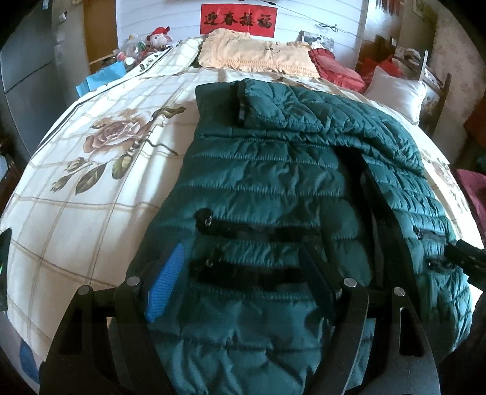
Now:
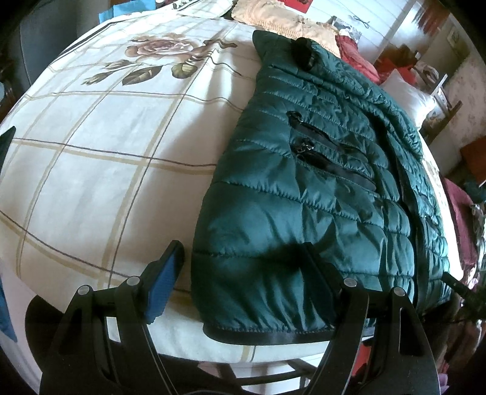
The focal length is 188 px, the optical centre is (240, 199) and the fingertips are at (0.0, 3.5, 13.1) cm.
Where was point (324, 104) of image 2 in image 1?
[260, 171]
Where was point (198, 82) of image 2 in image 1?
[129, 182]
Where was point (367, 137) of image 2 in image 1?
[329, 194]
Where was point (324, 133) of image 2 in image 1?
[246, 225]
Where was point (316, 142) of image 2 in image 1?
[230, 246]
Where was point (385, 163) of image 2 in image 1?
[353, 229]
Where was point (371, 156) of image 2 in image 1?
[327, 229]
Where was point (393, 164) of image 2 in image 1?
[368, 224]
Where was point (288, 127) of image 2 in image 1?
[192, 238]
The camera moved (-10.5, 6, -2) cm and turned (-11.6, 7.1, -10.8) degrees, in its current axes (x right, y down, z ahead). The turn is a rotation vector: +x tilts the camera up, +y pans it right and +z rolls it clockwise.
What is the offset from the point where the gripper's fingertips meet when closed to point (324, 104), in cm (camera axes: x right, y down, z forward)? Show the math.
Same point in image 1: (260, 171)
Lens distortion: too large to triangulate
Depth by eye ≈ 21.0 cm
Right of the camera ≈ 11.3 cm
Down from the camera ≈ -12.6 cm
From the fingertips = (right, down, depth) - fingertips = (11.3, -12.6, 21.0) - (0.0, 3.5, 13.1) = (11.3, -16.1, 7.9) cm
Would the fingertips close on that exact spot? no
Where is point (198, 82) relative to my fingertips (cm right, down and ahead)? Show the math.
Same point in image 1: (129, 182)
Lens distortion: too large to triangulate
Depth by eye ≈ 20.5 cm
Right of the camera ≈ -5.5 cm
Down from the camera ≈ -15.2 cm
From the fingertips = (right, down, depth) - fingertips = (-5.5, -15.2, 20.5) - (0.0, 3.5, 13.1) = (-5.5, -18.7, 7.4) cm
Would the fingertips close on that exact spot? no
